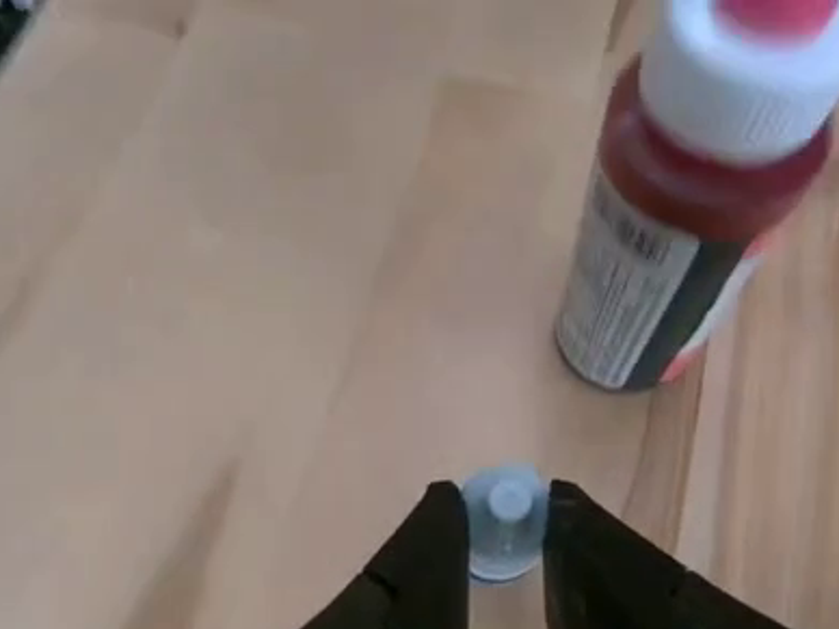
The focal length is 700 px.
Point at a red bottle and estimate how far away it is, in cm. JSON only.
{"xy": [729, 87], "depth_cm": 8.9}
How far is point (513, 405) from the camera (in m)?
0.17
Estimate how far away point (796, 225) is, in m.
0.19
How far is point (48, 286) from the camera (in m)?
0.19
